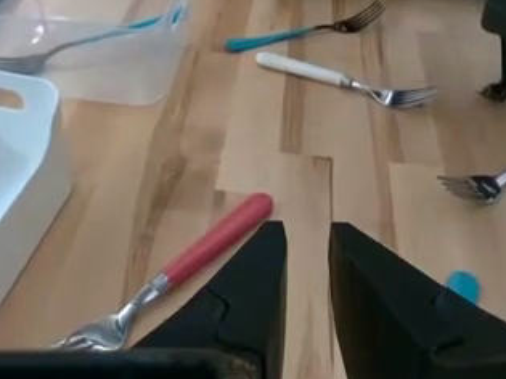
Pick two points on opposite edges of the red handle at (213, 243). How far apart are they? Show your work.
True size ≈ 9.1 cm
Opposite edges: (169, 280), (269, 197)
Size in pixels = √((269 - 169)² + (280 - 197)²) = 130 px
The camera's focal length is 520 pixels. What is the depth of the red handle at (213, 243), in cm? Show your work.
Depth = focal length × true size / size in pixels = 520 × 9.1 / 130 = 36.4 cm
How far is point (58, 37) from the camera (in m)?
0.452
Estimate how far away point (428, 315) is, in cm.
6.6
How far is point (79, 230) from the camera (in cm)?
35.6
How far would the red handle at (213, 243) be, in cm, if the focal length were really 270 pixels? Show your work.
Depth = focal length × true size / size in pixels = 270 × 9.1 / 130 = 18.9 cm
